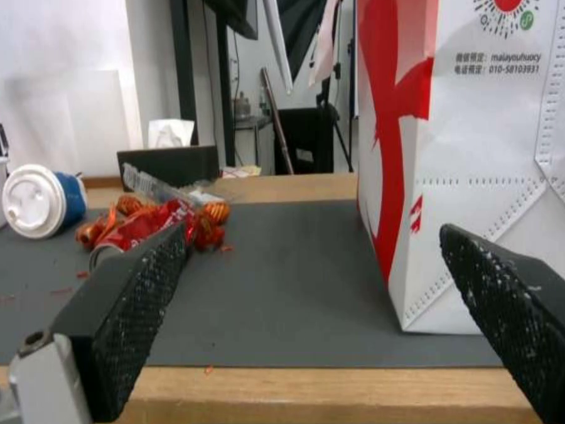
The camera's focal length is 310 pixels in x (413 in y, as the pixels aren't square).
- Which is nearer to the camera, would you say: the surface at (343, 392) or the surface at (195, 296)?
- The surface at (343, 392)
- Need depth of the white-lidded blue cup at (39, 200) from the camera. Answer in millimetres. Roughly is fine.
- Roughly 494 mm
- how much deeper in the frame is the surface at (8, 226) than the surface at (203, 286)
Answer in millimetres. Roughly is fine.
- Roughly 228 mm
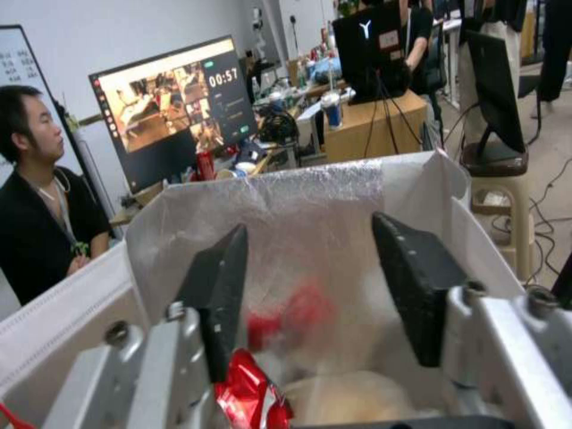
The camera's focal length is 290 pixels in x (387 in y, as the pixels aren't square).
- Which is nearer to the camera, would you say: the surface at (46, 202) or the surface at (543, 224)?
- The surface at (46, 202)
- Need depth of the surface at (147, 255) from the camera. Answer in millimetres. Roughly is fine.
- Roughly 313 mm
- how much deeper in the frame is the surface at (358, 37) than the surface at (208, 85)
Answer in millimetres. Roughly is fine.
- Roughly 263 mm
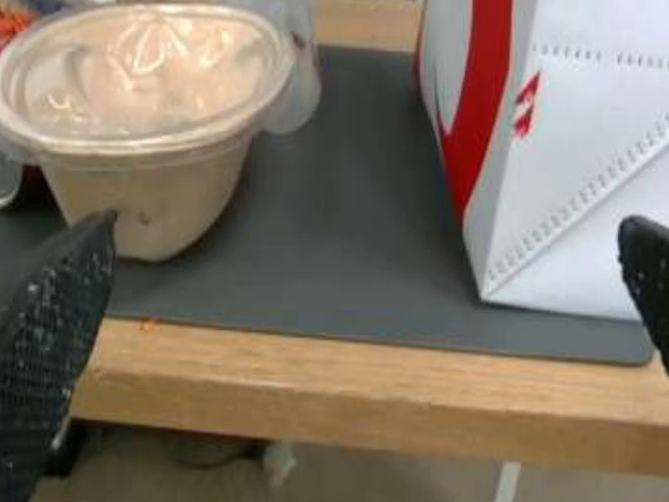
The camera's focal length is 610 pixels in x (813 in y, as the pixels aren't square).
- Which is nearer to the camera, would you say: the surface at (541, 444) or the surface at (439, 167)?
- The surface at (541, 444)
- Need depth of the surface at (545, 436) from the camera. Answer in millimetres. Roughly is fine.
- Roughly 242 mm
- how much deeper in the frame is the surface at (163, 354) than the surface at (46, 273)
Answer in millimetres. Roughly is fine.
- Roughly 157 mm
